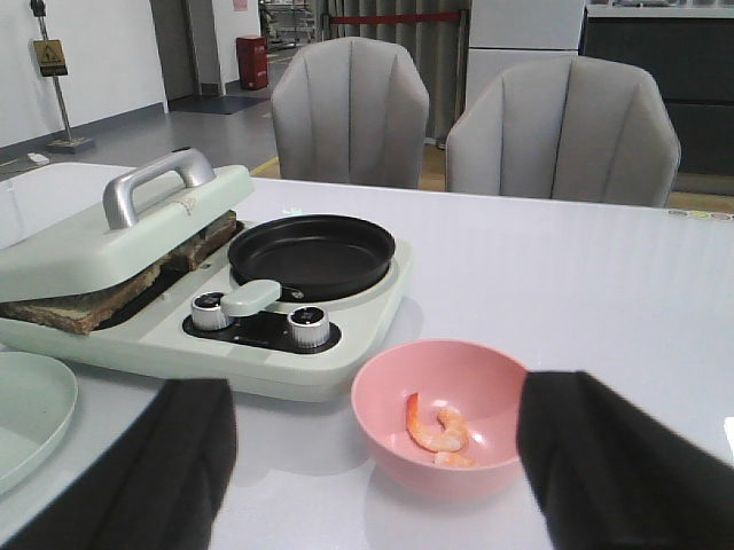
Which is farther away in this picture, the point at (23, 198) or the point at (346, 138)? Answer: the point at (346, 138)
How much larger is the depth of the point at (466, 150) than that of the point at (38, 362)? Answer: 31.5 inches
How far is the point at (466, 150) from the point at (682, 337)? Answer: 31.9 inches
What distance is the point at (224, 257) from the camera at? Answer: 22.8 inches
how far away is the point at (616, 473) from the camera in this shot Answer: 3.0 inches
